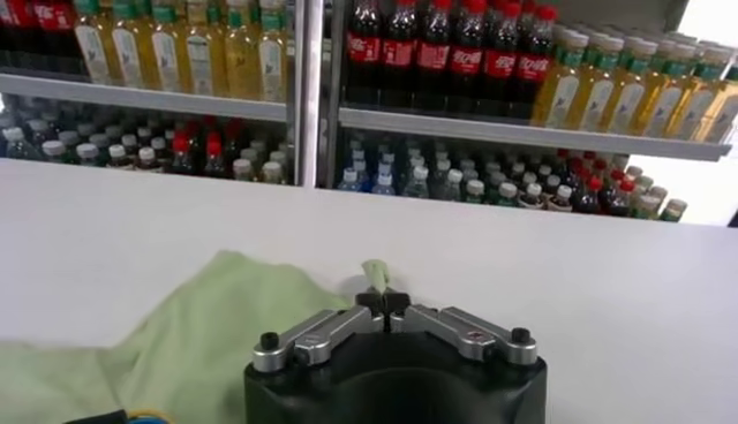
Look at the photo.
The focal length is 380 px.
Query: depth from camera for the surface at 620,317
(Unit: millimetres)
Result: Around 235 mm.
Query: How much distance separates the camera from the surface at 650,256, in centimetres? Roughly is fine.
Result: Around 30 cm.
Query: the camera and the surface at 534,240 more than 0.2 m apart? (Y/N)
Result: Y.
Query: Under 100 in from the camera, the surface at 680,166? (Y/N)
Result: Y.
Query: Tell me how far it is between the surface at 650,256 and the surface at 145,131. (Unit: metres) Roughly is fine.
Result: Around 1.08 m.
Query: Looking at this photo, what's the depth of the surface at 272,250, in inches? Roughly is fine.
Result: Around 10 in.
